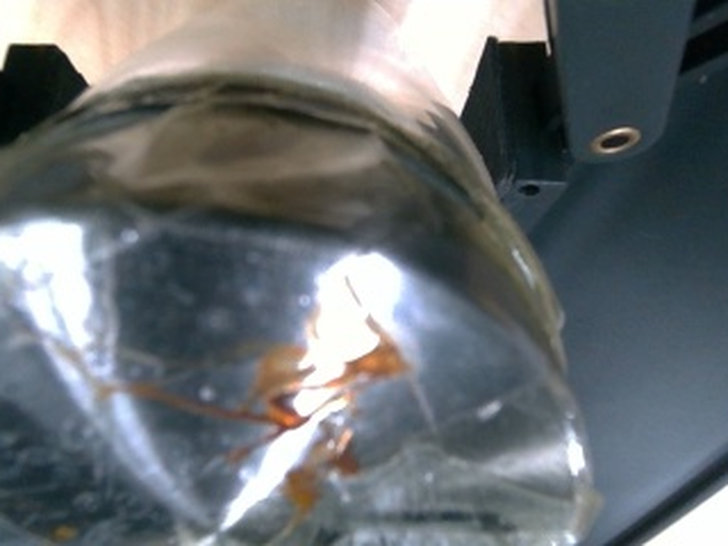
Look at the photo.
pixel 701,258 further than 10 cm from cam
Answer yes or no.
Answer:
Yes.
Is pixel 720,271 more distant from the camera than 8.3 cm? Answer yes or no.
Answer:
Yes.
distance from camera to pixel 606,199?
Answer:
It's roughly 18 cm from the lens.
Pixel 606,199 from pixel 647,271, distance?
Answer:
Approximately 4 cm.
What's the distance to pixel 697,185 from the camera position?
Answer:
About 18 cm.
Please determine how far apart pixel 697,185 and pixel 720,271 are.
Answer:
Looks like 4 cm.
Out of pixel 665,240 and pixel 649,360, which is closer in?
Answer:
Should be pixel 665,240.
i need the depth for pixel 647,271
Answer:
20 cm, roughly.
